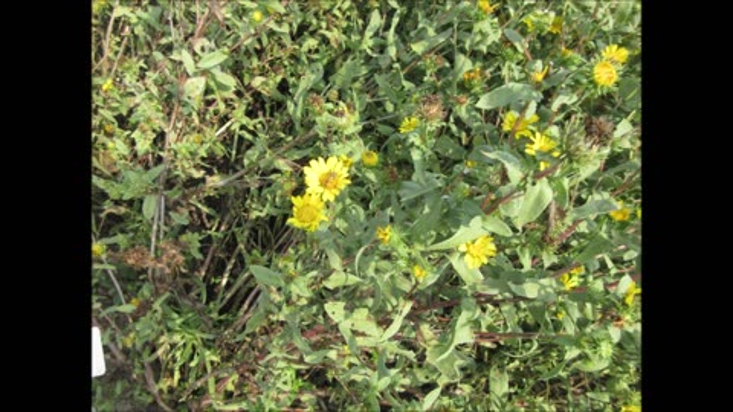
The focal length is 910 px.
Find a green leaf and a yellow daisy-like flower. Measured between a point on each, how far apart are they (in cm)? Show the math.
Green leaf: pixel (509, 95), depth ≈ 84.4 cm
Yellow daisy-like flower: pixel (326, 177), depth ≈ 89.5 cm
Difference across the image ≈ 18.8 cm
Depth difference = 89.5 - 84.4 = 5.1 cm
Total distance = sqrt(difference across the image^2 + depth difference^2) = sqrt(18.8^2 + 5.1^2) = 19.5 cm
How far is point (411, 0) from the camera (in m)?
1.074
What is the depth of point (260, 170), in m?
1.020
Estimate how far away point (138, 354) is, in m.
0.968
